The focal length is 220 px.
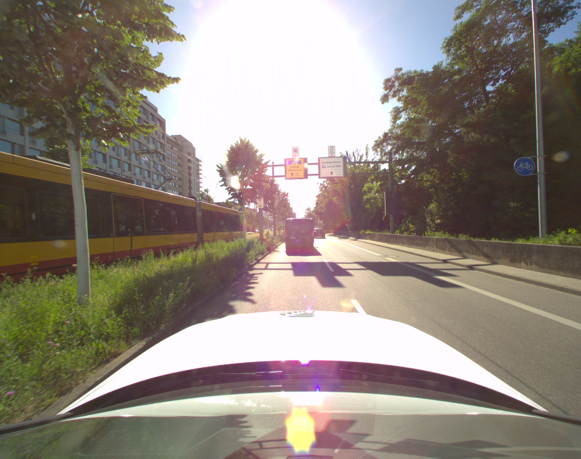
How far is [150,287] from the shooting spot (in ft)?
13.8

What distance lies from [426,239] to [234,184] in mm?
11525

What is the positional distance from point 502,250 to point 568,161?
12.0 feet

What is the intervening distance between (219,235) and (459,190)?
1591 cm

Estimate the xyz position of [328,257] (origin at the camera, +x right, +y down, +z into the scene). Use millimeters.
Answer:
(1675, 1417, 10650)

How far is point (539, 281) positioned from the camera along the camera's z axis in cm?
563

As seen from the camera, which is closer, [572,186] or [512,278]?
[512,278]

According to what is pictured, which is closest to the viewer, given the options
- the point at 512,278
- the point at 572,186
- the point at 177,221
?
the point at 512,278

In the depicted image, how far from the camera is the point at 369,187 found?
81.2 ft

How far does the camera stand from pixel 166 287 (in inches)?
156

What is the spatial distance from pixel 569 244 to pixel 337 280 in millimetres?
6145

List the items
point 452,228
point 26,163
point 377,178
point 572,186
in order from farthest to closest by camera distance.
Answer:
1. point 377,178
2. point 452,228
3. point 572,186
4. point 26,163

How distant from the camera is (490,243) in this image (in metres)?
8.16

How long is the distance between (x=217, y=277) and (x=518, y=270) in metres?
8.99

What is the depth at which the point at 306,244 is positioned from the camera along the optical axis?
47.5 ft

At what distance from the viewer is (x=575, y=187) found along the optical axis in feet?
24.5

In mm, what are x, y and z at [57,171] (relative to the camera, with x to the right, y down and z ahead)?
(-6668, -1572, 6118)

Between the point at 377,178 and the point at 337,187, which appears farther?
the point at 337,187

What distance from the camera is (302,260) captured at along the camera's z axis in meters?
9.93

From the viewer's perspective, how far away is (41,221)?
5.96 meters

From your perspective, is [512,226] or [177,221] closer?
[512,226]

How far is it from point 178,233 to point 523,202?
15.4 meters

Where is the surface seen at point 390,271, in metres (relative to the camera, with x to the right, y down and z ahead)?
(3.23, 1.45, 7.31)
